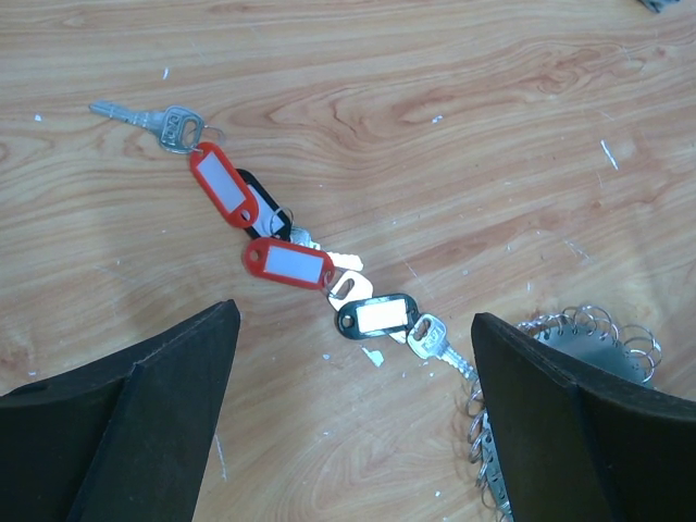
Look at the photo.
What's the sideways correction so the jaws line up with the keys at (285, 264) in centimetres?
left: 3.8 centimeters
